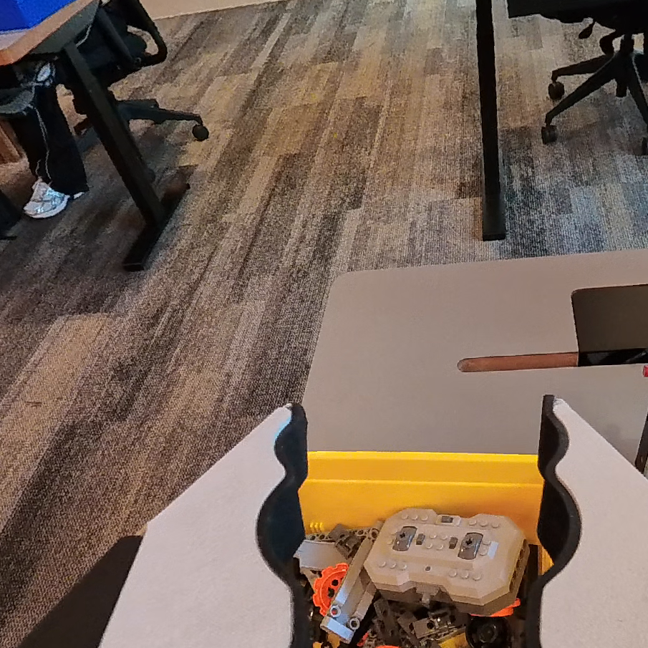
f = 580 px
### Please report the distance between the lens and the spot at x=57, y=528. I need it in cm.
approximately 148.9cm

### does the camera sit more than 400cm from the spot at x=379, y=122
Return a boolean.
false

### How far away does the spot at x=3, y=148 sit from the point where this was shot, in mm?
approximately 3310mm

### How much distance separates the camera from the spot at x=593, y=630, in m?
approximately 0.063m

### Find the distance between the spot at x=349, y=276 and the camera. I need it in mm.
approximately 719mm

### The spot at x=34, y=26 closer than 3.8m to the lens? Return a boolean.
true

